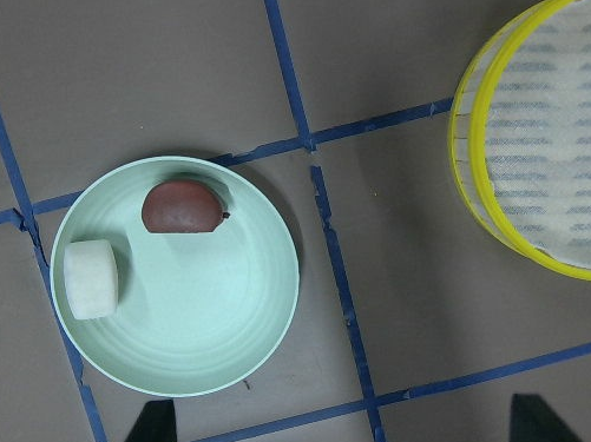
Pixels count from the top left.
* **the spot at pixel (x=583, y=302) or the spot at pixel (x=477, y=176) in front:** the spot at pixel (x=477, y=176)
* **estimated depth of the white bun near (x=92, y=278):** 17 inches
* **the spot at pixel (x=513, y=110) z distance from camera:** 17 inches
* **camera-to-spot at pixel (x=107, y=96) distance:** 18 inches
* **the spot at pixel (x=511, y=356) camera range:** 19 inches
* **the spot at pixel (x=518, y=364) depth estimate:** 19 inches
